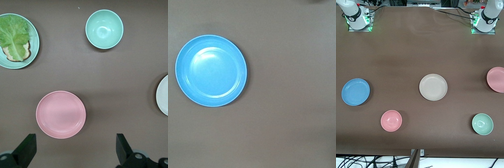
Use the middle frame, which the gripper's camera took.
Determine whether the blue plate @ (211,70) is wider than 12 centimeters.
yes
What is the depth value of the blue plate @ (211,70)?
54.8 centimeters
